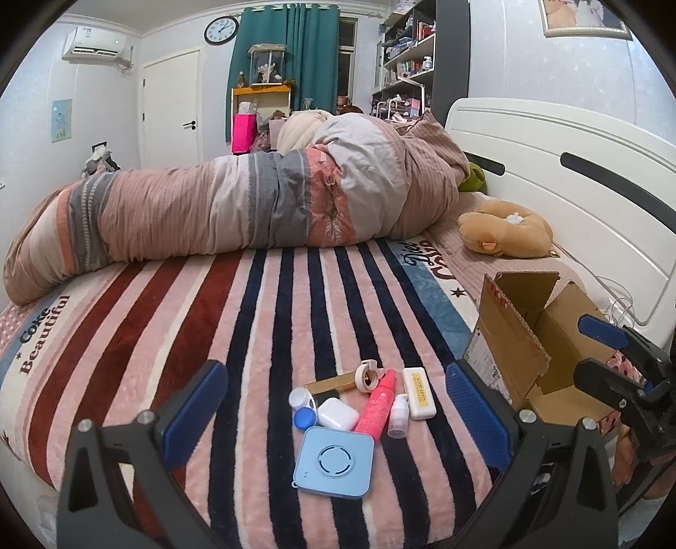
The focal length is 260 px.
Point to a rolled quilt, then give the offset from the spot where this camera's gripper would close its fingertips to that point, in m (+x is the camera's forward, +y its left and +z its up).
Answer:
(237, 211), offset (0.427, 0.233, 0.208)

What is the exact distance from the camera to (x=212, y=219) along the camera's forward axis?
0.548 metres

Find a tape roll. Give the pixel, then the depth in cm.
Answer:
[366, 374], 34.9 cm

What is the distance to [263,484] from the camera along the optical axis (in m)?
0.218

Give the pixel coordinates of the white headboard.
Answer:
(571, 186)

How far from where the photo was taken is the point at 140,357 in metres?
0.331

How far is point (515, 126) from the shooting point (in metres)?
0.731

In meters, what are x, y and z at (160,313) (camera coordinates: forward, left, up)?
(0.428, 0.351, -0.054)

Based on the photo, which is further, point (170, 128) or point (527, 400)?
point (170, 128)

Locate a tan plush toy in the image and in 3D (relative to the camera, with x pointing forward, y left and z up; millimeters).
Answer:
[505, 230], at (522, -407, 134)

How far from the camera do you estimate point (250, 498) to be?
0.659ft

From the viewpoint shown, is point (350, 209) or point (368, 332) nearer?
point (368, 332)

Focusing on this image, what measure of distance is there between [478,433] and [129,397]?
42.6cm

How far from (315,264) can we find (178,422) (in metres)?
0.576

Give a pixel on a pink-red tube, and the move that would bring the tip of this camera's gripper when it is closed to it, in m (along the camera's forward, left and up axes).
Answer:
(377, 403), offset (0.169, -0.051, -0.113)

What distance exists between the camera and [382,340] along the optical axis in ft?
1.405

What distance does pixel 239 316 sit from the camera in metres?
0.455

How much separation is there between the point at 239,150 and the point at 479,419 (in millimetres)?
2754

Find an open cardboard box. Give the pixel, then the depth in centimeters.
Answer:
[535,353], 19.3 centimeters

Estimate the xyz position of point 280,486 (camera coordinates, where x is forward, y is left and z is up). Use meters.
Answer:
(0.219, 0.063, -0.223)

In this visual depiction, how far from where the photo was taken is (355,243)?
71.9cm

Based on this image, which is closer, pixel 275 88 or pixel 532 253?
pixel 532 253

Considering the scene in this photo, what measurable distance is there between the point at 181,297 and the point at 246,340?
20.0cm
